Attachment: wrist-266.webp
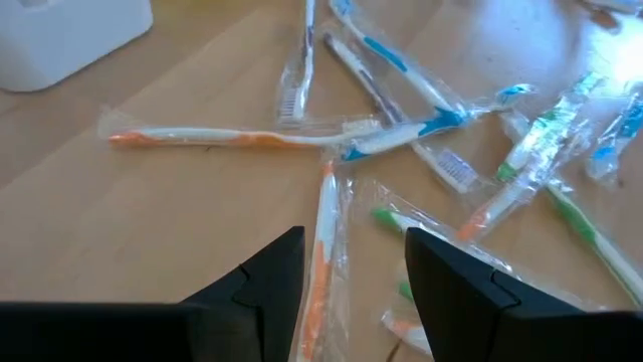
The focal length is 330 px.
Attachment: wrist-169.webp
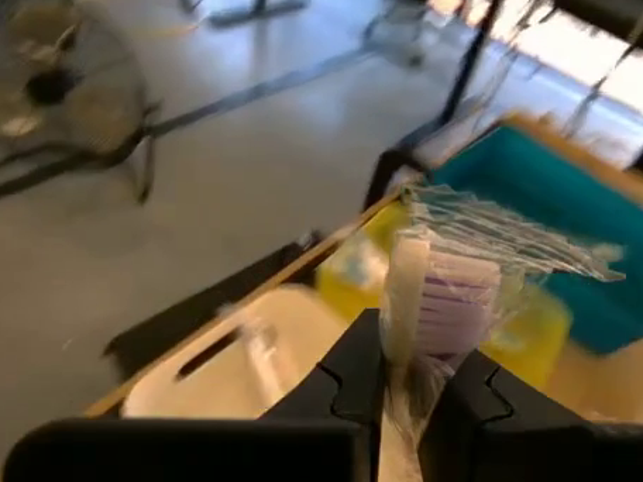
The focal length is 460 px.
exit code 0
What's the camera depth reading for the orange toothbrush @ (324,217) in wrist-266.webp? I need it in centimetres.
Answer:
Around 20 cm
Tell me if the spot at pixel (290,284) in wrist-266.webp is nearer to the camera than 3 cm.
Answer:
No
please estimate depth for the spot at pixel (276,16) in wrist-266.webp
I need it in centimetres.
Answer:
Around 30 cm
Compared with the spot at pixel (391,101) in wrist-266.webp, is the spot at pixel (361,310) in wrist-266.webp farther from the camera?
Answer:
No
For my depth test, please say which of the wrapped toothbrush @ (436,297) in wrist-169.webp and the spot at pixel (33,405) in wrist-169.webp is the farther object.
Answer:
The spot at pixel (33,405) in wrist-169.webp
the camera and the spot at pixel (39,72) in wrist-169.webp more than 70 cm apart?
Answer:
Yes
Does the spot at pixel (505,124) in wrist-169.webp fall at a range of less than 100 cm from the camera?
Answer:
Yes
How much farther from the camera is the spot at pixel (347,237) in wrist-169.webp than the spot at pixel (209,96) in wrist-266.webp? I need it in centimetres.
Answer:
14 cm
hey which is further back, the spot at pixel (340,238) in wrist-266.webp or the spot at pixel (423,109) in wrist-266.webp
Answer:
The spot at pixel (423,109) in wrist-266.webp
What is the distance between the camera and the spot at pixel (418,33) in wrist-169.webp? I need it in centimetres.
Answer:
Around 298 cm
